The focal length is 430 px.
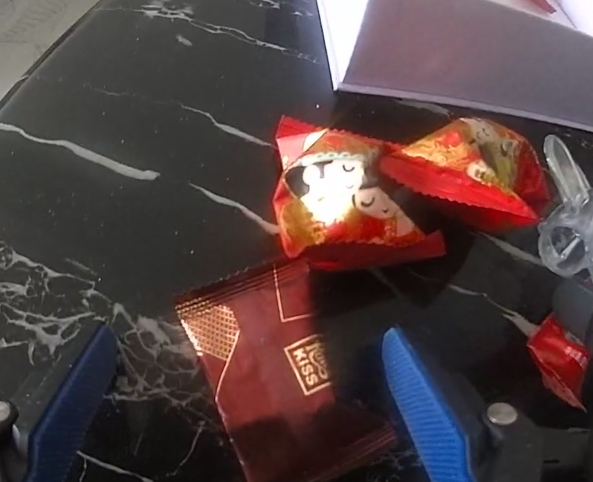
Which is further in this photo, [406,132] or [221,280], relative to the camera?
[406,132]

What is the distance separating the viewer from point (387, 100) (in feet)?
0.588

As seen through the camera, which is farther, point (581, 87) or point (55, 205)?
point (581, 87)

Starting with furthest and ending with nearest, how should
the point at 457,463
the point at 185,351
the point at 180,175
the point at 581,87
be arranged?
the point at 581,87 > the point at 180,175 > the point at 185,351 > the point at 457,463

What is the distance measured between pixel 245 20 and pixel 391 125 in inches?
3.52

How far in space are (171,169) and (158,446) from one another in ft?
0.307

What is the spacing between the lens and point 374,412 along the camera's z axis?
12.2cm

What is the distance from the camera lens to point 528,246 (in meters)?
0.159

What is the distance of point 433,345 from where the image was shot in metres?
0.135

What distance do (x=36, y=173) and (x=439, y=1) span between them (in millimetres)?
165

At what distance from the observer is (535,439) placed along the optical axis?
0.217 ft

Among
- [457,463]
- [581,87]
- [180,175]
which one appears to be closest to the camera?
[457,463]

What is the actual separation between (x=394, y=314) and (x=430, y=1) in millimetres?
112

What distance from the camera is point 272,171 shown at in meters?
0.153

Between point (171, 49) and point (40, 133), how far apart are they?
7.1 cm

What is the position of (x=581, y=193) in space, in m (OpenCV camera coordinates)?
(0.113, -0.016, 0.140)

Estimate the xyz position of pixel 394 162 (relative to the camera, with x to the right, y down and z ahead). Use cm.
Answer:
(3.0, -2.3, 12.5)

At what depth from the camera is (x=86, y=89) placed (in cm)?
15.7

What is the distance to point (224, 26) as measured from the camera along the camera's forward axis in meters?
0.185

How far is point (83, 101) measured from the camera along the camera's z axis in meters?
0.154

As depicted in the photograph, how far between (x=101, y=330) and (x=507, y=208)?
12.0 centimetres

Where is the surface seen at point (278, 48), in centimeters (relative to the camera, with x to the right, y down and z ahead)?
(-0.7, -8.9, 18.3)
